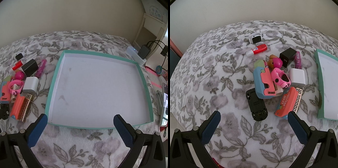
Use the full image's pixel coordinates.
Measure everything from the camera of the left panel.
The teal tray @ (53, 77) has a depth from the camera of 0.194 m.
The distance between the lens and the spot at pixel (86, 92) is 0.210 m.
Of the spot at pixel (114, 105) and the spot at pixel (58, 129), the one nearer the lens is the spot at pixel (58, 129).
